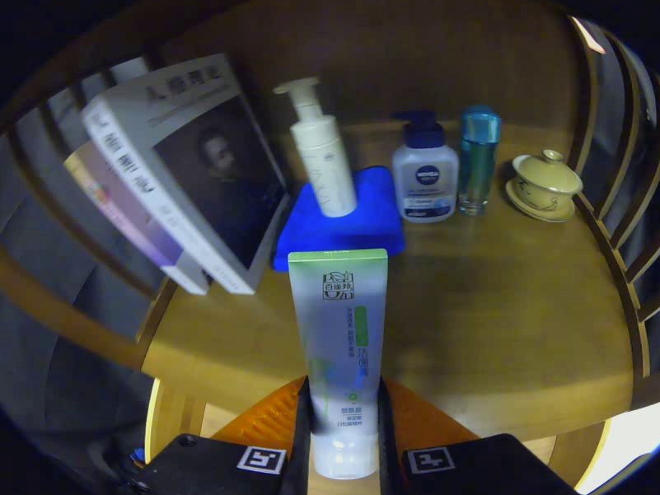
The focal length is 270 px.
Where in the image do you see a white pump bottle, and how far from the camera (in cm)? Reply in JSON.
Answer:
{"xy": [324, 160], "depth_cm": 24.9}

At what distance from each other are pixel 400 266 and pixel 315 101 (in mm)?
198

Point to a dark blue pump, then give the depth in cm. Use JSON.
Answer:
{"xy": [423, 134], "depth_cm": 20.0}

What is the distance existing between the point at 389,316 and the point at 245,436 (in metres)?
0.173

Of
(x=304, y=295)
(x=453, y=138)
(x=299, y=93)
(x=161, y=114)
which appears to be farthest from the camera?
(x=453, y=138)

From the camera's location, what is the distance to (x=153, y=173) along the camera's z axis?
0.156 meters

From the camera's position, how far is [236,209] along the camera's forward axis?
0.251m

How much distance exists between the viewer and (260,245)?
291 millimetres

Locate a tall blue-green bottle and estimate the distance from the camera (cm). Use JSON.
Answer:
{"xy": [478, 160], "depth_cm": 21.3}

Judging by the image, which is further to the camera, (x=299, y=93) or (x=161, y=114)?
(x=299, y=93)

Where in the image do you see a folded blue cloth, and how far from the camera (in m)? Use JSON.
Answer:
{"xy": [343, 221], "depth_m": 0.288}

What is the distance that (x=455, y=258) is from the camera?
0.244 m

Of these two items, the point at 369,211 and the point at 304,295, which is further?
the point at 369,211

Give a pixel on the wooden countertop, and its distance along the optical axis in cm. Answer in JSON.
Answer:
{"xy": [516, 329], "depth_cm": 17.6}

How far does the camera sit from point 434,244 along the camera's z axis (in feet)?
0.861

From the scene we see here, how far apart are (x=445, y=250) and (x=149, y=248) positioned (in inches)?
11.73

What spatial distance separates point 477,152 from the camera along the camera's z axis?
0.676 ft

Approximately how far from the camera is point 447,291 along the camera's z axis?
221 mm

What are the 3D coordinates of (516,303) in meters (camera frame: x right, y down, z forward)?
(0.163, 0.053, 0.192)

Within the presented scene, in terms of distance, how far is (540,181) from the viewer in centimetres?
20.9

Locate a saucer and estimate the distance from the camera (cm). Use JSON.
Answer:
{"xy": [542, 215], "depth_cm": 22.9}

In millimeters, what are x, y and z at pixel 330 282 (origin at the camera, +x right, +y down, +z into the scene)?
(0, 15, 97)

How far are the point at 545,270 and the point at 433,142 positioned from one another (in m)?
0.176
